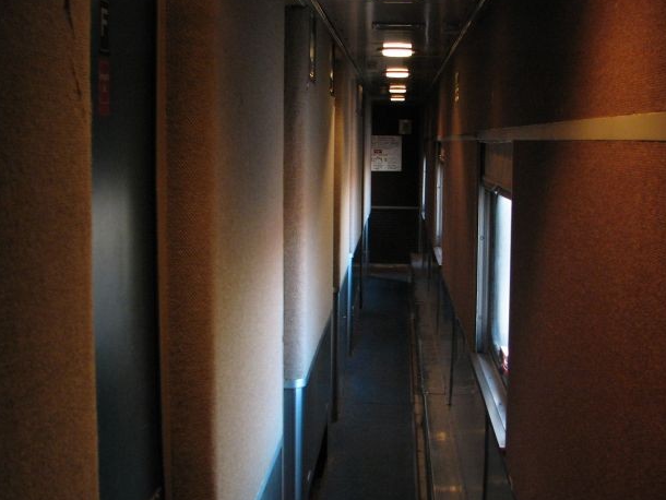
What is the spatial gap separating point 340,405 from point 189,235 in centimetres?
425

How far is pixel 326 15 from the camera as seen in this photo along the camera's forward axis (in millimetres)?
3914

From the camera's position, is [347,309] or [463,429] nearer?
[463,429]

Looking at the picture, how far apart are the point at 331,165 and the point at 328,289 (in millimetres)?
753

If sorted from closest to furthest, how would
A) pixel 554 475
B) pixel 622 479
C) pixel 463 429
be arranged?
pixel 622 479
pixel 554 475
pixel 463 429

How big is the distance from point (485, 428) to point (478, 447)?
1.01 ft

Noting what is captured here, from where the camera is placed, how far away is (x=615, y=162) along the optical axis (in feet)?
4.42

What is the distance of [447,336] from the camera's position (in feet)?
18.9

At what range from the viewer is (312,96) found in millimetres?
3539

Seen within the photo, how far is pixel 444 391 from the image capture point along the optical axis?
204 inches

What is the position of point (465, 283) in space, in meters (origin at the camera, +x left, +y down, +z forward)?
(-0.74, 0.18, 4.34)

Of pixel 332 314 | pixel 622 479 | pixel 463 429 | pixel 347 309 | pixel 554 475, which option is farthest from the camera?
pixel 347 309

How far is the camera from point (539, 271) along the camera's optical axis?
2.06 metres

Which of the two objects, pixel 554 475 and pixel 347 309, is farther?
pixel 347 309

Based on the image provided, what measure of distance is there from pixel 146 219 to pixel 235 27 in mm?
538

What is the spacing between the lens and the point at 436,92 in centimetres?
791

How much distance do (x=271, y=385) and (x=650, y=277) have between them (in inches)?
59.3

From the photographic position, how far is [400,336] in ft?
26.2

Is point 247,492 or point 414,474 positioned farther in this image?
point 414,474

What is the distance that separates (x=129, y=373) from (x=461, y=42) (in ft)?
12.1

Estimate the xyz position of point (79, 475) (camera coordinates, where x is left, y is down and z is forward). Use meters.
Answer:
(0.30, 0.27, 0.96)

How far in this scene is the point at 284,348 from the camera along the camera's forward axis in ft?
10.9

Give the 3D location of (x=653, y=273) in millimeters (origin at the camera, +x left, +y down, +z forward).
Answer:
(-473, 35, 1143)
